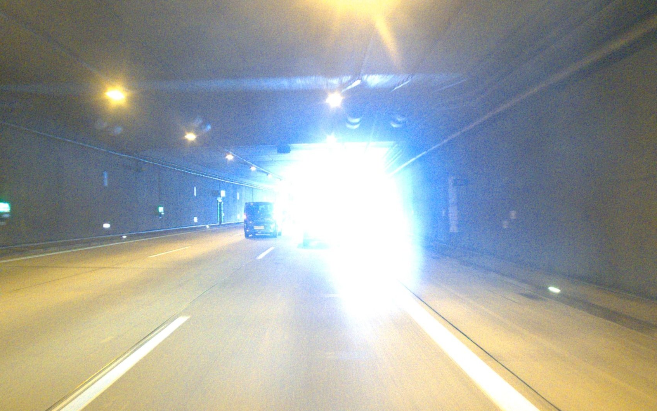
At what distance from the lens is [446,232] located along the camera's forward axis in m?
26.5

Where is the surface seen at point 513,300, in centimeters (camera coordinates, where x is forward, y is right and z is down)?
(1113, 328, 160)

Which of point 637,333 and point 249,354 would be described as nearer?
point 249,354

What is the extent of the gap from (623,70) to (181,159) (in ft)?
116

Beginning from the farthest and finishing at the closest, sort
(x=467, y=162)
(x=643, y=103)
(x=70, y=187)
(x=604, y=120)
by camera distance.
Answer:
1. (x=70, y=187)
2. (x=467, y=162)
3. (x=604, y=120)
4. (x=643, y=103)

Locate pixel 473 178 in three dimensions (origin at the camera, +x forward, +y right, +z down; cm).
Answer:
(2154, 497, -89)

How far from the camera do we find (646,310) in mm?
9220

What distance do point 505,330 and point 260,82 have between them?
40.8 ft

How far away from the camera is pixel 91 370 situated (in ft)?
19.4

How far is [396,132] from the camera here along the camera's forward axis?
109 ft

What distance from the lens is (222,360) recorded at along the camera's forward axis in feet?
21.2

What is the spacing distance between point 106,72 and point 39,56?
2.09m

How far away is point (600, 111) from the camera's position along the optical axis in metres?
11.8

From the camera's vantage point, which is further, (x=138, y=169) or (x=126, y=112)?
(x=138, y=169)

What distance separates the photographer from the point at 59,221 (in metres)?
25.8

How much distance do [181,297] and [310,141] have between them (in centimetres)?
2446

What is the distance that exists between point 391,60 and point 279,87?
6209 millimetres

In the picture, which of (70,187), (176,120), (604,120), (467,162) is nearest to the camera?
(604,120)

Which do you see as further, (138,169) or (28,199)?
(138,169)

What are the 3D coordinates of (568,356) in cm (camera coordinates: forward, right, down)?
(675, 258, 155)

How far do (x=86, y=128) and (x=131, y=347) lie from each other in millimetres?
24476

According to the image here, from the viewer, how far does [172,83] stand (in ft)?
59.8

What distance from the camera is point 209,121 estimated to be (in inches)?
1077
